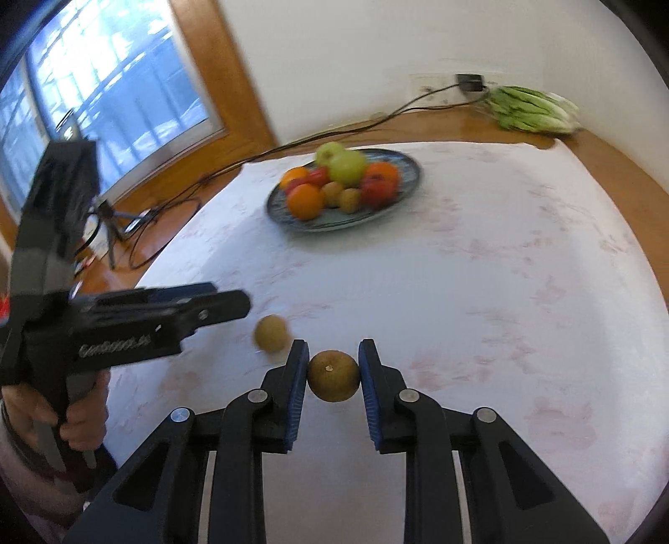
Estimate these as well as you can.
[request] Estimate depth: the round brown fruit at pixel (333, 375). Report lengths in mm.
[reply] about 102 millimetres
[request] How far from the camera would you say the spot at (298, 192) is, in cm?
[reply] about 23.7 centimetres
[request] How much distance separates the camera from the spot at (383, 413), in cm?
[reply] about 7.1 centimetres
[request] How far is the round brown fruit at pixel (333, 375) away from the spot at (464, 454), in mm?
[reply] about 61 millimetres
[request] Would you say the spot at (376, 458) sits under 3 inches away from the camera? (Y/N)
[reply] N
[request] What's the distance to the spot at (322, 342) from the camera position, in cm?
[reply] about 16.7 centimetres
